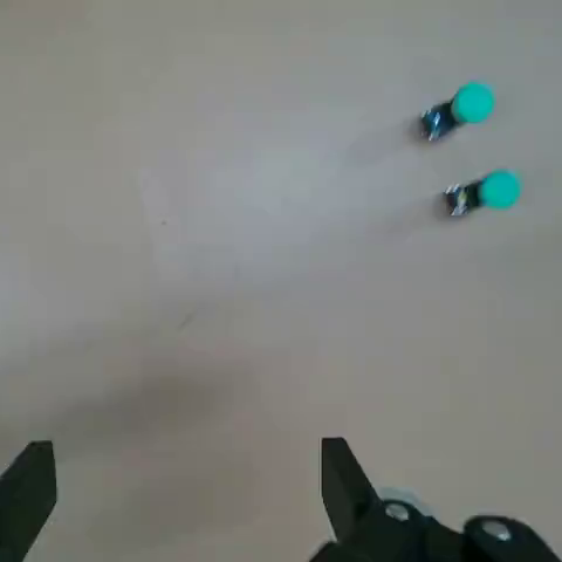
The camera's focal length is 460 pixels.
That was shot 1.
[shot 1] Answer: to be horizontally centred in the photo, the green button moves left.
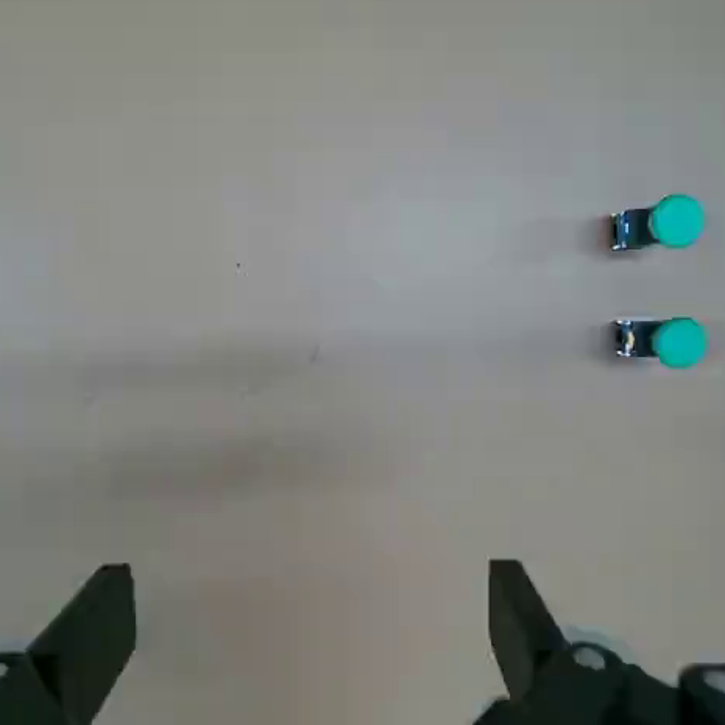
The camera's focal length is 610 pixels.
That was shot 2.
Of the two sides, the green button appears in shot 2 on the right.
